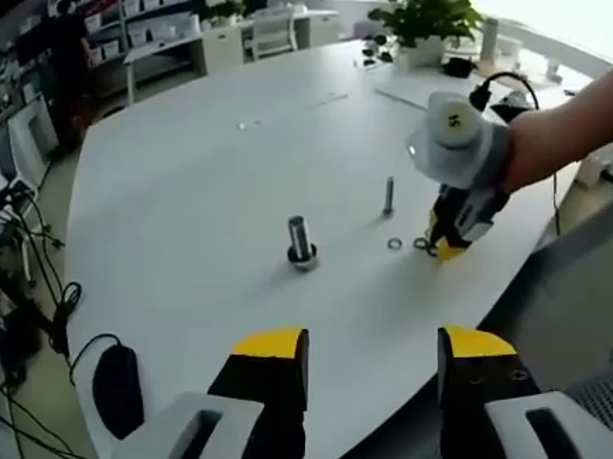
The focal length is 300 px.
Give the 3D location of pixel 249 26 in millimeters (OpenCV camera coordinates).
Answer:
(-747, -2176, 2699)

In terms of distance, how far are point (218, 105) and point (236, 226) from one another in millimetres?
504

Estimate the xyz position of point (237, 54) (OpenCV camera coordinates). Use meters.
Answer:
(-0.838, -1.853, 2.804)

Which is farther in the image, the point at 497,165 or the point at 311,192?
the point at 311,192

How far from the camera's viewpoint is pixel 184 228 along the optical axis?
1.390 feet

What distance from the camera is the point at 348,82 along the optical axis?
79.5cm

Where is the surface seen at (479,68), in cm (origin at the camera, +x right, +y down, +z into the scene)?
(64.4, -61.5, 87.7)

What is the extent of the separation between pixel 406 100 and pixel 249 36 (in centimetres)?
306.2

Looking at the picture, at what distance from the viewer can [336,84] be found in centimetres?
78.4

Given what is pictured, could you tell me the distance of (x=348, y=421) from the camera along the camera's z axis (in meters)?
0.226

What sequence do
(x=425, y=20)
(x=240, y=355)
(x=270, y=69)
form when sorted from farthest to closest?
(x=270, y=69) → (x=425, y=20) → (x=240, y=355)

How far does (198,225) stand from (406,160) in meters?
0.357

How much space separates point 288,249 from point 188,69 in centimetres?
507.8

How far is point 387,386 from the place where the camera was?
0.243 m

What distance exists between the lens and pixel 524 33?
1492 millimetres

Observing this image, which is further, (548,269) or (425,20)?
(425,20)

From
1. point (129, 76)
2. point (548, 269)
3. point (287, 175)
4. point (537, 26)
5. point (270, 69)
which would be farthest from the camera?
point (129, 76)

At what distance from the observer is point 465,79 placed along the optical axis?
2.600 feet

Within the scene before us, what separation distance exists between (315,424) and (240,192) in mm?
349

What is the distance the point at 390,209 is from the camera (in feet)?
1.278

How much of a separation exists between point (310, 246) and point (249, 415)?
0.279m

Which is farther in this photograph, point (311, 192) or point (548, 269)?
point (311, 192)

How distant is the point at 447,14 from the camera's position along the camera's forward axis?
2.340 feet
